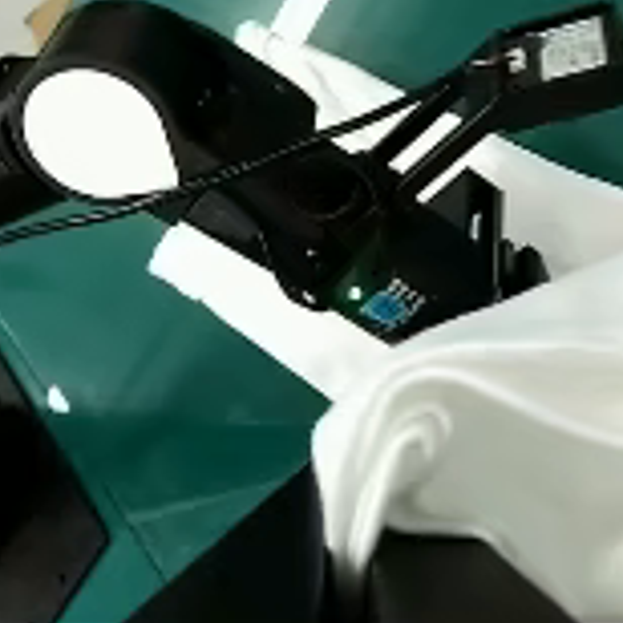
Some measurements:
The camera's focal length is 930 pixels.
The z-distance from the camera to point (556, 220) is 48 centimeters.
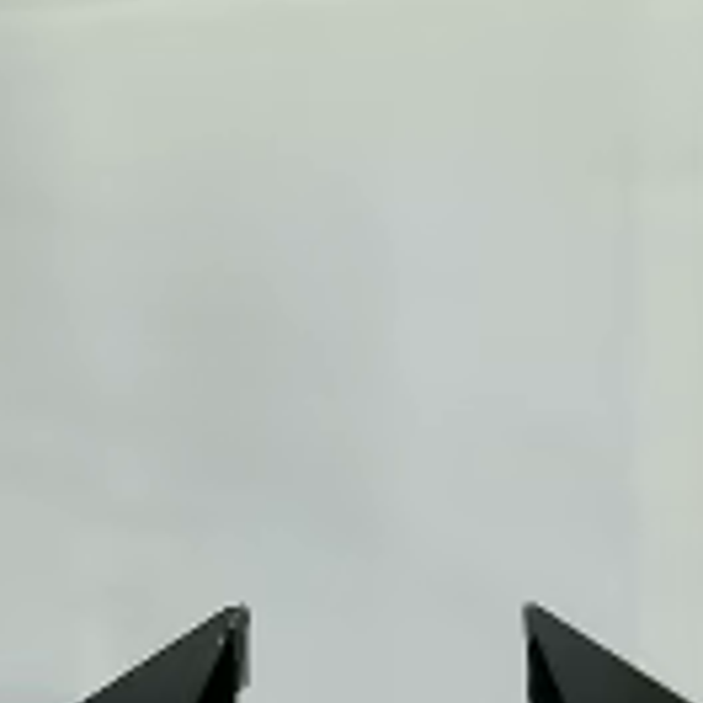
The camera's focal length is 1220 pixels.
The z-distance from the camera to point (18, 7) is 36 centimeters.
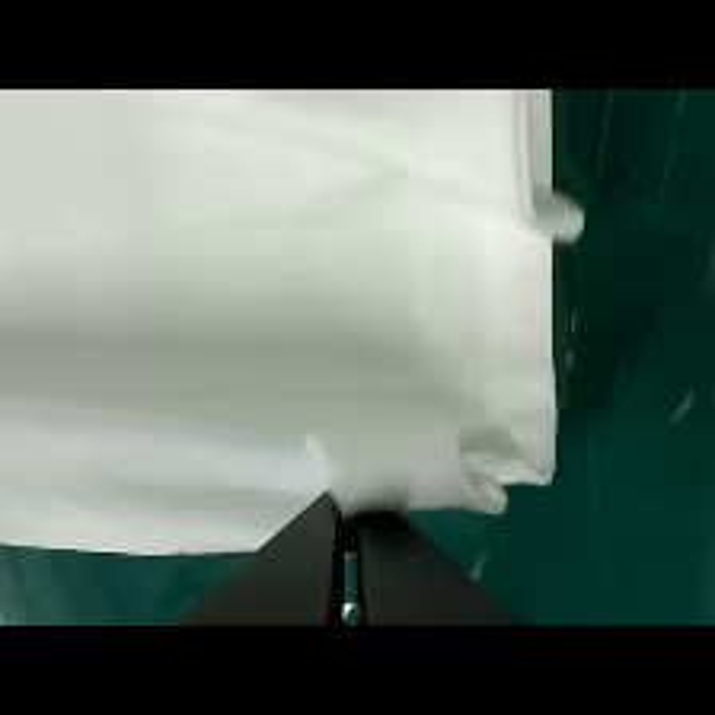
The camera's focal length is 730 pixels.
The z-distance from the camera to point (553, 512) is 27 centimeters.
